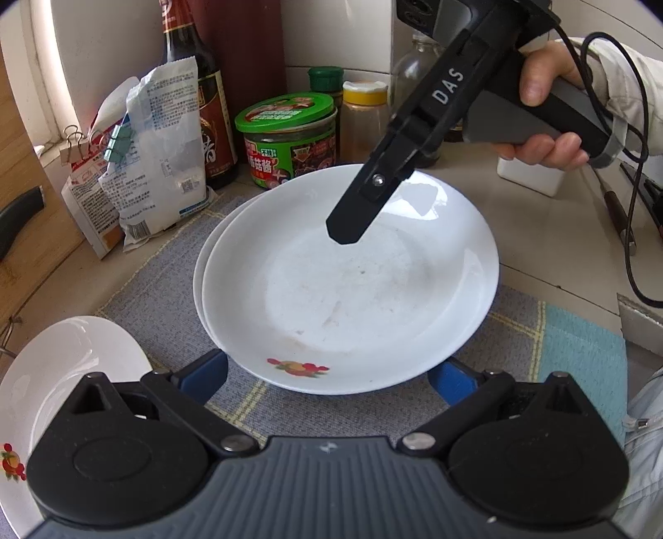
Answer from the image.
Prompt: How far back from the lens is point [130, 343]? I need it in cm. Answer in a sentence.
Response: I'd say 15.6 centimeters.

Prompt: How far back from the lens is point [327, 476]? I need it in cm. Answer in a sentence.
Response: I'd say 5.0 centimeters.

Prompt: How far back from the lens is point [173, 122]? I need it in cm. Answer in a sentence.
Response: I'd say 22.8 centimeters.

